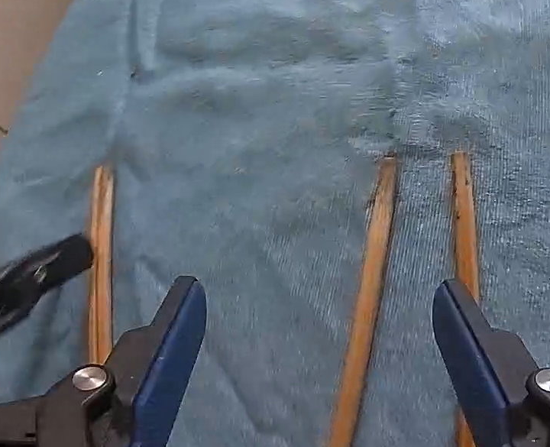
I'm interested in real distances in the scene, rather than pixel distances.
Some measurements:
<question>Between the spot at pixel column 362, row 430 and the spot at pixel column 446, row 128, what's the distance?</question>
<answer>12.0 centimeters</answer>
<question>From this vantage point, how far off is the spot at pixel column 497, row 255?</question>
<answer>15.2 centimeters</answer>
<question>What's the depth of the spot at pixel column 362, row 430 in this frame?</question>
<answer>15.6 centimeters</answer>
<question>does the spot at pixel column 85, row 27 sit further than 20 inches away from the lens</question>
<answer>no</answer>
